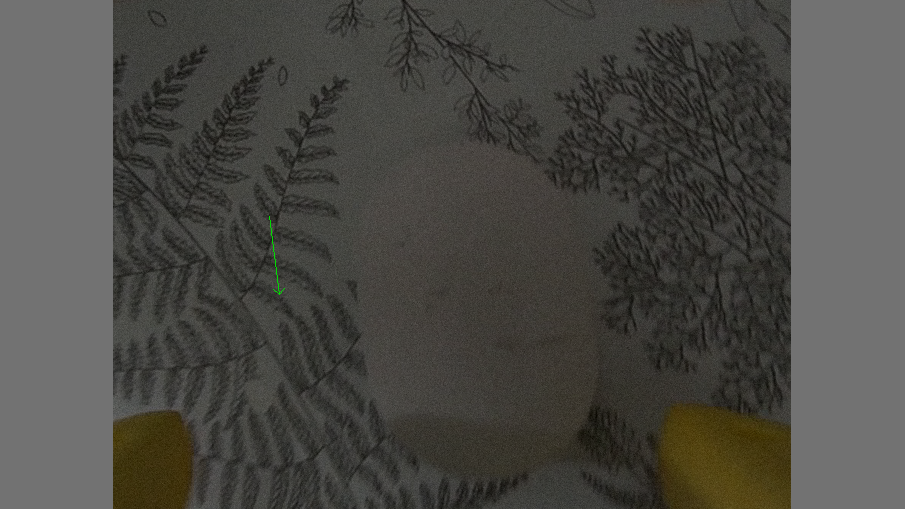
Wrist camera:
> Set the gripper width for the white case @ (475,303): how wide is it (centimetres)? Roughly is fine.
5
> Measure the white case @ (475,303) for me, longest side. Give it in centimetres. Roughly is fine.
7
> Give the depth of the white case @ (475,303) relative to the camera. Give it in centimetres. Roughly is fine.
13
